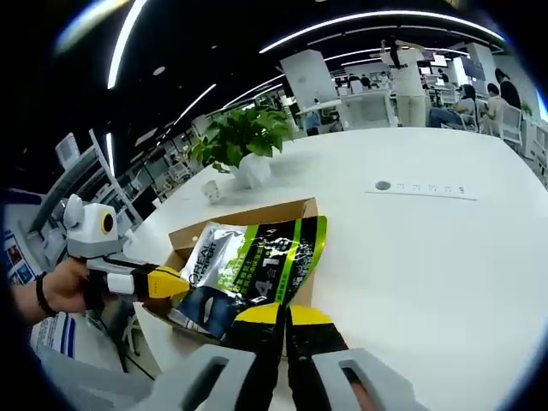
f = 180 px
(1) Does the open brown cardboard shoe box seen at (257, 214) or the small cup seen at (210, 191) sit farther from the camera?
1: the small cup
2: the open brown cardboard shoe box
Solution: 1
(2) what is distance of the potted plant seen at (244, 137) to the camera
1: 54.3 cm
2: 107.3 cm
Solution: 1
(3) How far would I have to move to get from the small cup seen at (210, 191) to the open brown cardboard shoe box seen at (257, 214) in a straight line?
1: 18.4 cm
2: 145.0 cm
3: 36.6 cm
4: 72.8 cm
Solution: 3
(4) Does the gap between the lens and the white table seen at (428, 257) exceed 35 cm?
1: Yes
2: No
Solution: 2
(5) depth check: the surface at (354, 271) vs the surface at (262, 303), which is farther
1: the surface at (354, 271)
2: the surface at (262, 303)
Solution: 1
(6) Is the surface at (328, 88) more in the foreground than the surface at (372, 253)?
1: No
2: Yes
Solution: 1
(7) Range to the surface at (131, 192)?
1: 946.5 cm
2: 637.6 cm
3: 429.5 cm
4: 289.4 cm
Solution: 3
